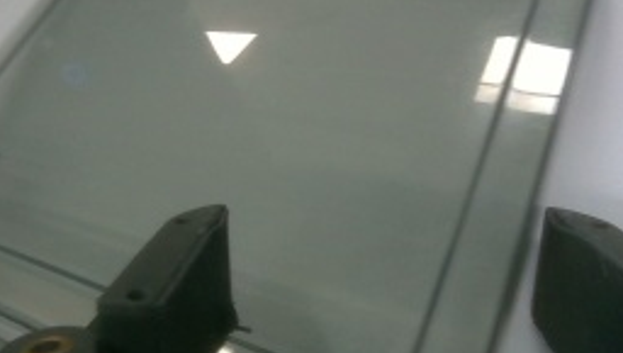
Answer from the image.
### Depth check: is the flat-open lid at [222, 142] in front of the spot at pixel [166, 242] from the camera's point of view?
No.

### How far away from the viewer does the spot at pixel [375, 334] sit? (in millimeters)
96mm.

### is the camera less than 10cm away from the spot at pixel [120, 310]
Yes.

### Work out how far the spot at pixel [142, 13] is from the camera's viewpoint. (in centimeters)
18.9cm.

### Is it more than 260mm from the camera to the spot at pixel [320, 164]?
No.

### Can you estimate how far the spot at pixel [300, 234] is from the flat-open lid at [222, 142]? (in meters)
0.044m.

